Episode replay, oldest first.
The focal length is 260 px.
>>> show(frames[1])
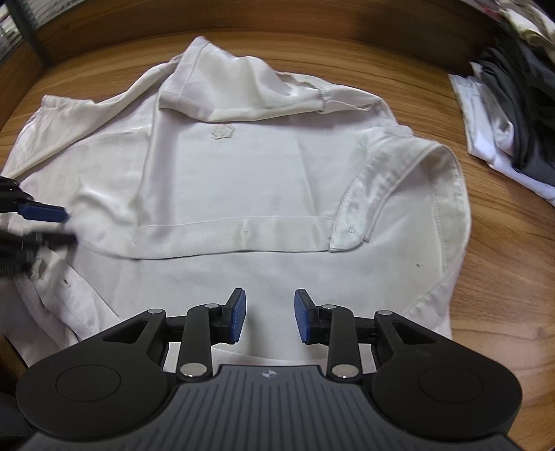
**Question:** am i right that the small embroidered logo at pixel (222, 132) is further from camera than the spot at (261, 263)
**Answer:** Yes

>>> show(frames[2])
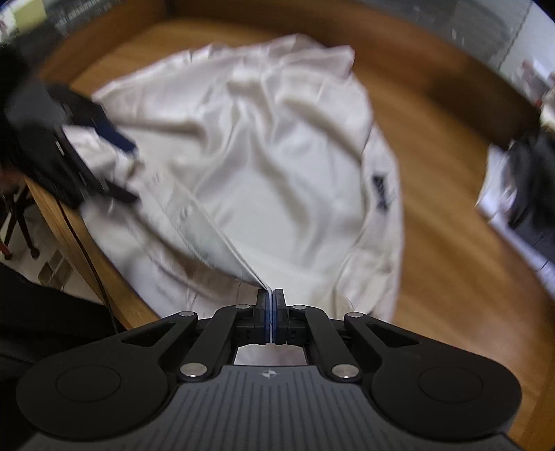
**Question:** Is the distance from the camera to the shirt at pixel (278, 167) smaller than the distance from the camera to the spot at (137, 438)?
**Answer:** No

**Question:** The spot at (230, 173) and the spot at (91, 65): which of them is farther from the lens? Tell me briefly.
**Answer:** the spot at (91, 65)

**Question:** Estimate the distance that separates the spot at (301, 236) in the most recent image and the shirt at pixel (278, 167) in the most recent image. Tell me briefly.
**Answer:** Close to 0.088 m.

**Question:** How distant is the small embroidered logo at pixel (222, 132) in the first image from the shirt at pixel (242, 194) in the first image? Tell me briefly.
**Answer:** My estimate is 0.076 m.

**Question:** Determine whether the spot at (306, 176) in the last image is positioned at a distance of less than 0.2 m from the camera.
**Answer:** No

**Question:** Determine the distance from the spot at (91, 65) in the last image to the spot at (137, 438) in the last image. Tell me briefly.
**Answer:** About 0.816 m.

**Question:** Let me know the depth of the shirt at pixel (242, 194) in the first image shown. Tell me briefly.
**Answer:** It's 0.224 m away.

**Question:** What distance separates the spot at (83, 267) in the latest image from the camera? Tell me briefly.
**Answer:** It's about 0.264 m away.

